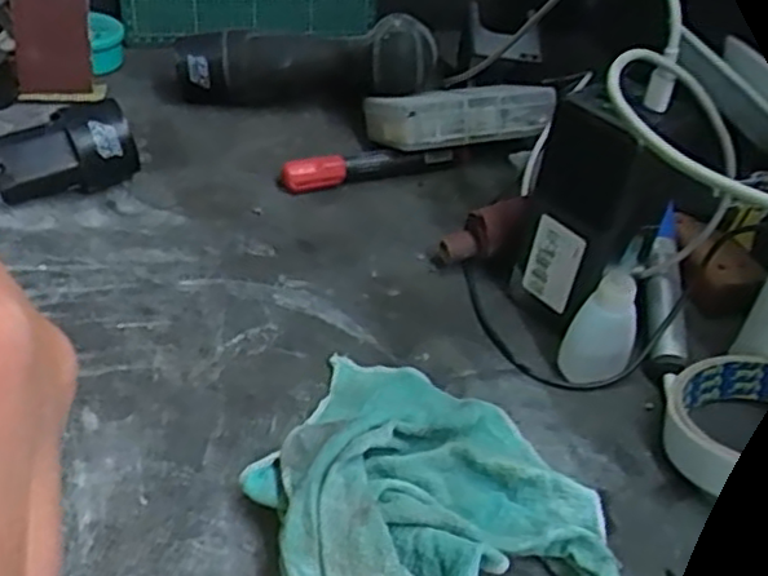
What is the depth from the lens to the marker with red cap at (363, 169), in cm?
53.8
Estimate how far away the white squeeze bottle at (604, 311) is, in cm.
39.3
